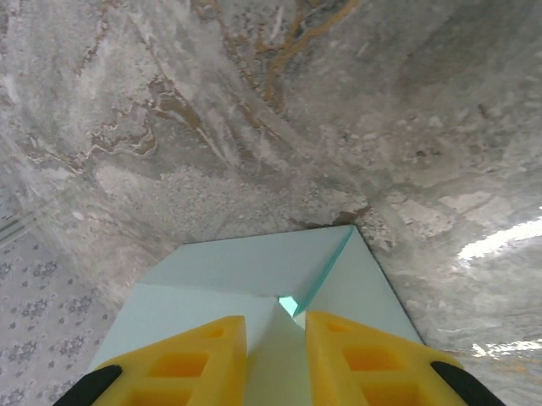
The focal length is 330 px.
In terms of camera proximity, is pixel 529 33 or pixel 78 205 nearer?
pixel 529 33

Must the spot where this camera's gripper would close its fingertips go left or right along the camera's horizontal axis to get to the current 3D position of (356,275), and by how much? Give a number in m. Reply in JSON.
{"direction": "right", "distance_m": 0.029}

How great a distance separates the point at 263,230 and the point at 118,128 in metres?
0.103

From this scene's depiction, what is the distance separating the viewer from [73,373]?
683 mm

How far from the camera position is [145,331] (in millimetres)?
161

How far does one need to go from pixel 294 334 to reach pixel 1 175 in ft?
1.997

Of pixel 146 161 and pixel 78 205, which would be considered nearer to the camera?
pixel 146 161

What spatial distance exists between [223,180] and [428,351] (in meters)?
0.112

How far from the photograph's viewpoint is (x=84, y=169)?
265mm

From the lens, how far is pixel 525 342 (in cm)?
10.9

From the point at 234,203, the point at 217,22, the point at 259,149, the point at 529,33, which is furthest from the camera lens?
the point at 234,203

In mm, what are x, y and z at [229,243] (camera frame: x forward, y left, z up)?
(184, 24, -22)

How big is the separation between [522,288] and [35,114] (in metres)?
0.320

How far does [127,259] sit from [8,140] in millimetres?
183

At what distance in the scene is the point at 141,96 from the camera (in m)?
0.154

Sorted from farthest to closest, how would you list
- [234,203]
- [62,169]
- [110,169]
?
[62,169]
[110,169]
[234,203]

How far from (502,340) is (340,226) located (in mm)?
68

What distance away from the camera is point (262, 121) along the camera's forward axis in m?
0.119

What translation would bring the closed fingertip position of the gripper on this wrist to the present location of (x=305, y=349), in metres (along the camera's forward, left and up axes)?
(0.002, -0.009, -0.007)

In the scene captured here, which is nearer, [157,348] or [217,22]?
[157,348]

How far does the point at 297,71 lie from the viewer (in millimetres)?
98

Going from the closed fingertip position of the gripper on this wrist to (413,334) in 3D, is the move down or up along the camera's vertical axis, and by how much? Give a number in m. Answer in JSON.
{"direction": "down", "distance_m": 0.019}

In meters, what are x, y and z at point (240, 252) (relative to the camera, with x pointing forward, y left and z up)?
(0.163, 0.016, -0.024)

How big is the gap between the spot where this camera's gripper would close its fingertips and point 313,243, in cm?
4.4

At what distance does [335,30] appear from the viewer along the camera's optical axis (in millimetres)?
85

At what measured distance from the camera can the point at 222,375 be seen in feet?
0.200

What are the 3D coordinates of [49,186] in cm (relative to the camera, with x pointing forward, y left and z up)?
(37.1, 25.2, 1.9)
